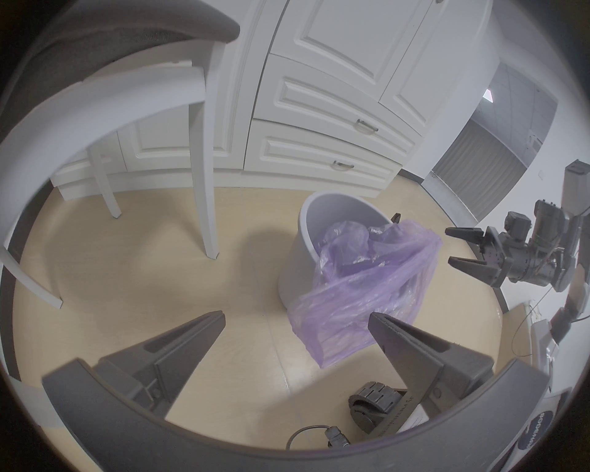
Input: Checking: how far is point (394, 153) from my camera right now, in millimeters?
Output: about 625 millimeters
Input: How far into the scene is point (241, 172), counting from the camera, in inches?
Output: about 20.8 inches
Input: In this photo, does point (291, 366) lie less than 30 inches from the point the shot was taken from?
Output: yes
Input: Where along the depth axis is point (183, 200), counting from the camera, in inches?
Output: about 18.1 inches
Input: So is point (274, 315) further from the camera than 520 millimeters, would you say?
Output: no
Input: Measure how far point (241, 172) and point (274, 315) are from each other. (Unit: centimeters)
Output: about 47.3 centimeters
